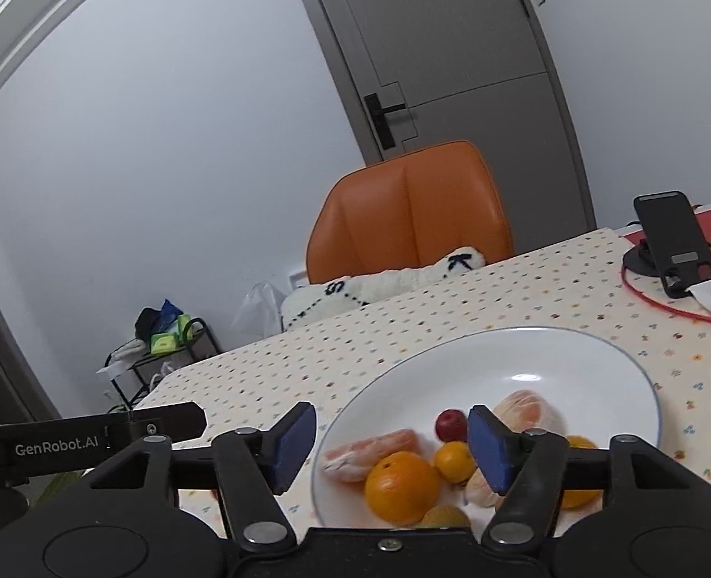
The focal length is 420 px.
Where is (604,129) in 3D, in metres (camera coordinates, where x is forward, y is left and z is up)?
(1.227, -0.869, 0.583)

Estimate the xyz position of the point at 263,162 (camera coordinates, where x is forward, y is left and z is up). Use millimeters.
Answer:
(1725, 399, 543)

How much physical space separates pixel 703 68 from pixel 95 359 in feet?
9.810

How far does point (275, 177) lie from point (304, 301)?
1.009 m

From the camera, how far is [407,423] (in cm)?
28.9

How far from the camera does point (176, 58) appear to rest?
1585 millimetres

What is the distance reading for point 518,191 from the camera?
5.393 feet

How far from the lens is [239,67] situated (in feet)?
5.211

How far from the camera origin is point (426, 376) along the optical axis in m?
0.308

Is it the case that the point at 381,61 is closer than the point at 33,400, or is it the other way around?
the point at 381,61

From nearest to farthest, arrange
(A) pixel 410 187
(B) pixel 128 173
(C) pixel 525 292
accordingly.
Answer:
(C) pixel 525 292
(A) pixel 410 187
(B) pixel 128 173

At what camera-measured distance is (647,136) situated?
0.969 m

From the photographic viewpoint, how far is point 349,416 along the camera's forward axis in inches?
11.23

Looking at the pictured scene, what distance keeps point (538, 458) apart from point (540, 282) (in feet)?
1.276

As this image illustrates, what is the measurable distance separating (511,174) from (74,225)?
2.199 metres

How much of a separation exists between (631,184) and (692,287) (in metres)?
1.170

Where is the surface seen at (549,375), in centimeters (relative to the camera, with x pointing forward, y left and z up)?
(26.3, -13.3, -5.9)

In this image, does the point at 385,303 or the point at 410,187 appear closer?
the point at 385,303

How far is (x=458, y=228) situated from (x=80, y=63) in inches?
83.40

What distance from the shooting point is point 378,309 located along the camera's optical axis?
1.797ft

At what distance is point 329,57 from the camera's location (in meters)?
1.530

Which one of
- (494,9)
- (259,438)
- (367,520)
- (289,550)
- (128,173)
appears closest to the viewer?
(289,550)

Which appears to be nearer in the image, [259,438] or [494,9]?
[259,438]
